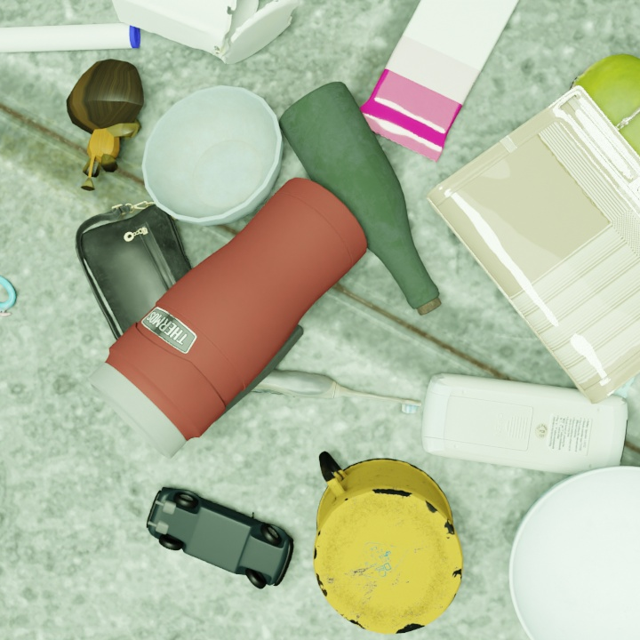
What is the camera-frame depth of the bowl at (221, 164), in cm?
59.7
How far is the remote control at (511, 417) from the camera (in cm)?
58.0
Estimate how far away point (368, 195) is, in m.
0.554
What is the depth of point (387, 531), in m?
0.520
